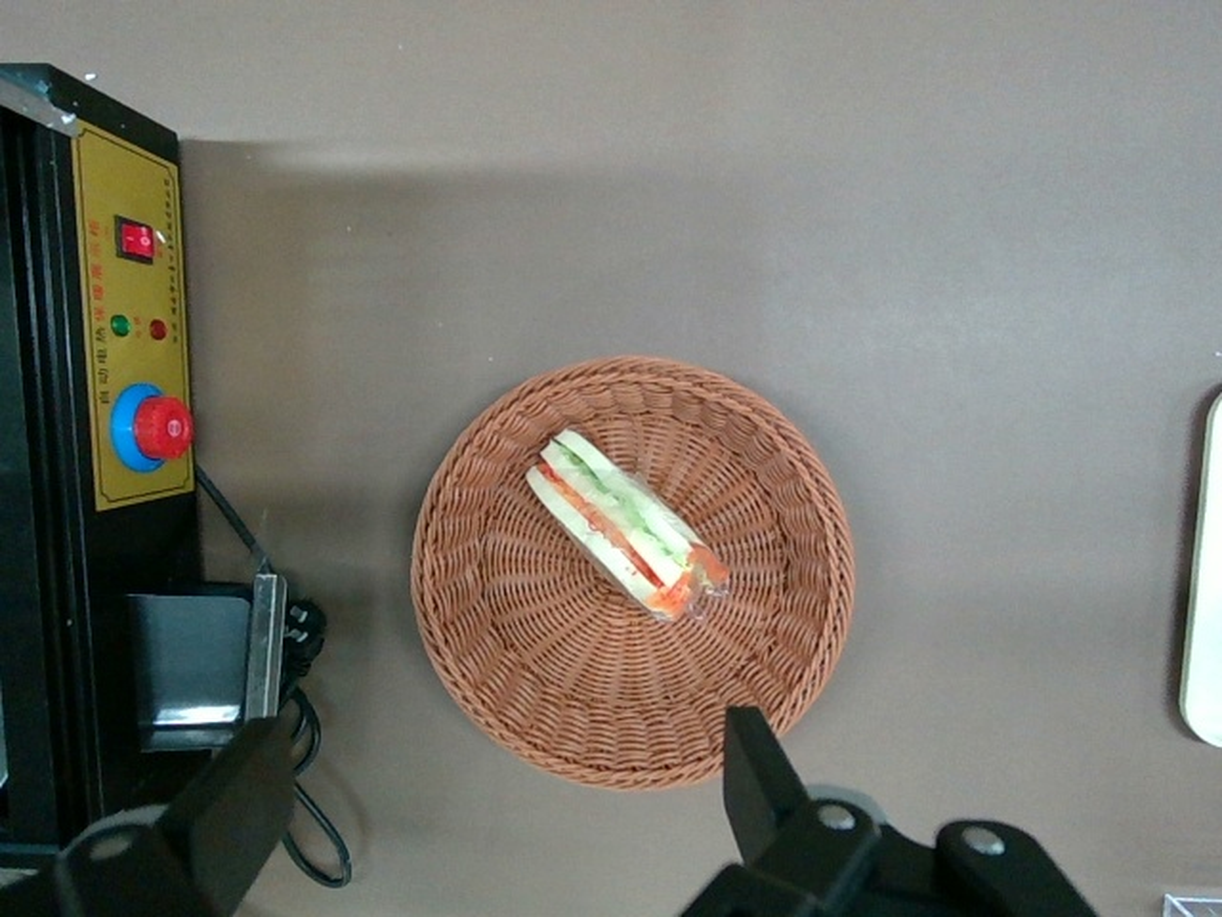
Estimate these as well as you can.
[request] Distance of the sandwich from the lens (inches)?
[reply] Approximately 17.1 inches
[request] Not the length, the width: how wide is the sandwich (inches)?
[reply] Approximately 2.1 inches
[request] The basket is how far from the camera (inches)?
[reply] Approximately 21.1 inches
